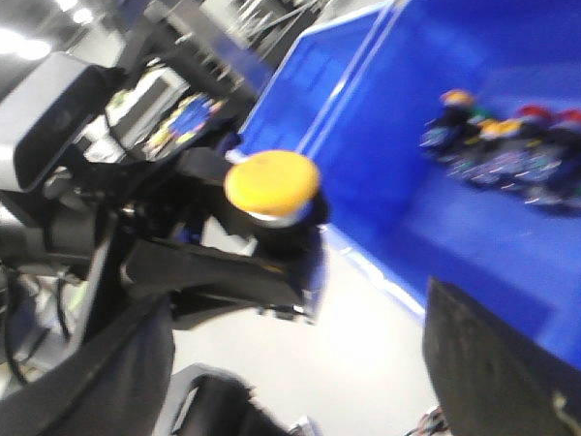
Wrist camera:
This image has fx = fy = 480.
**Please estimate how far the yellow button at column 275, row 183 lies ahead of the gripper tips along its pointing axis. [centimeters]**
Roughly 8.0 cm.

